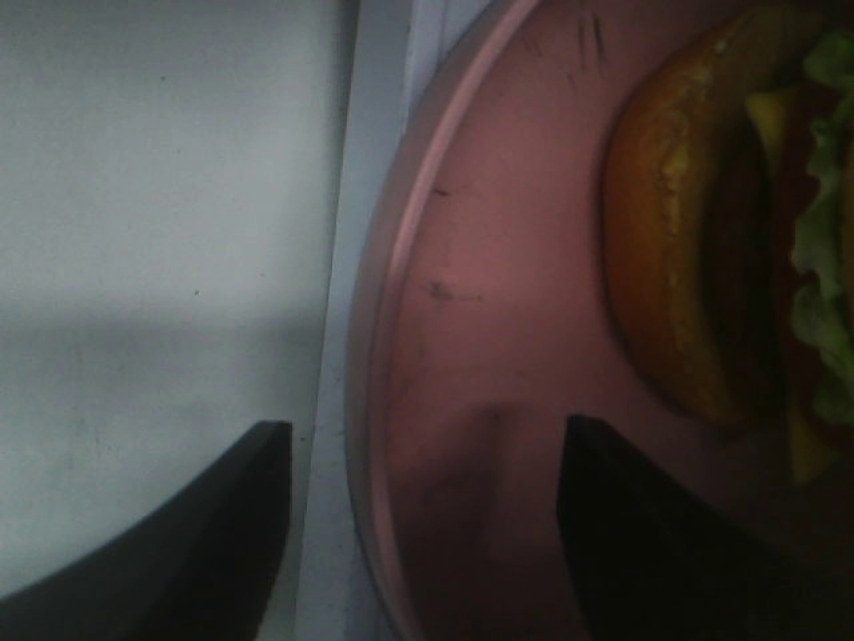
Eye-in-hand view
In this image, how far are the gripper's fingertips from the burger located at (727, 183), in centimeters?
9.7 cm.
